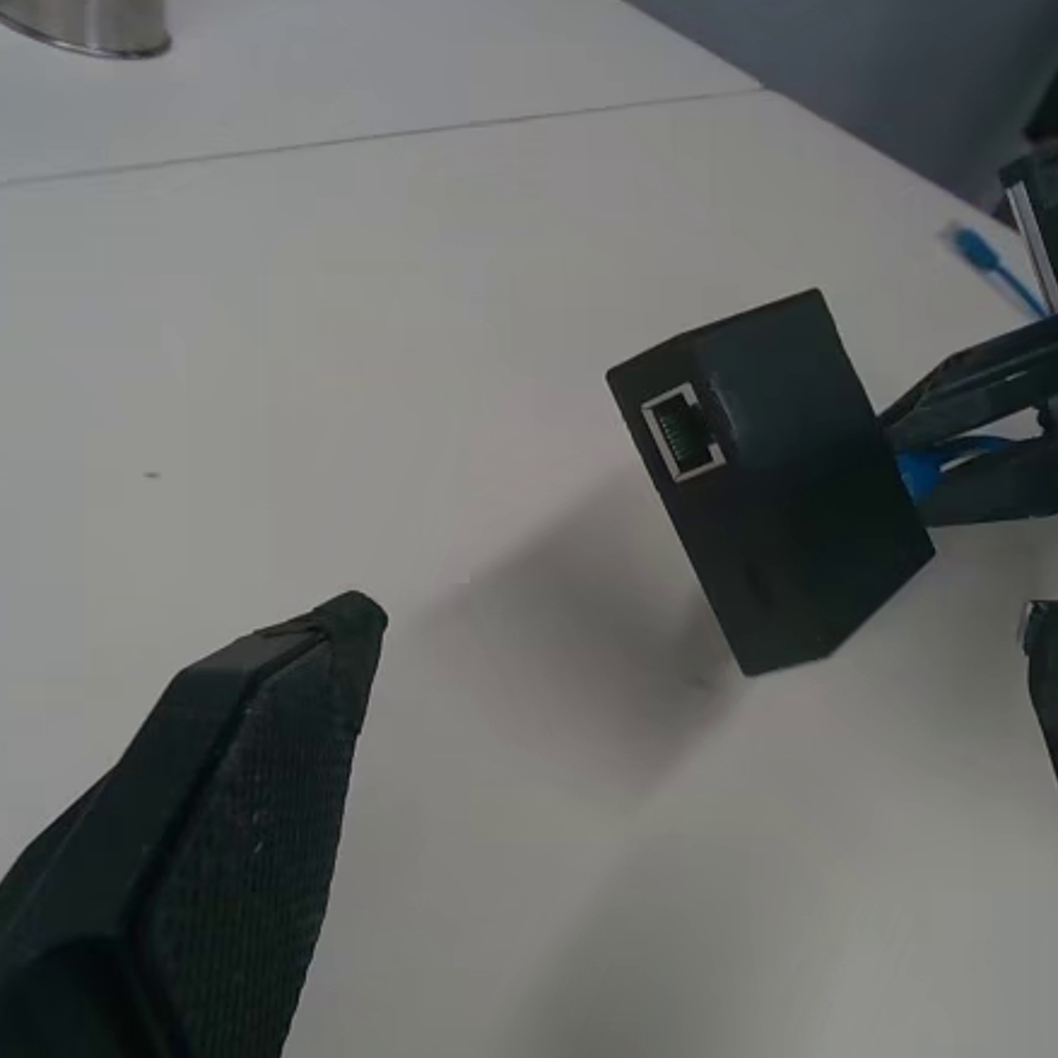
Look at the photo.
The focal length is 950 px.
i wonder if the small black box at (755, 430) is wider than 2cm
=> Yep
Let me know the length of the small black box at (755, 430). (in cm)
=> About 5.7cm
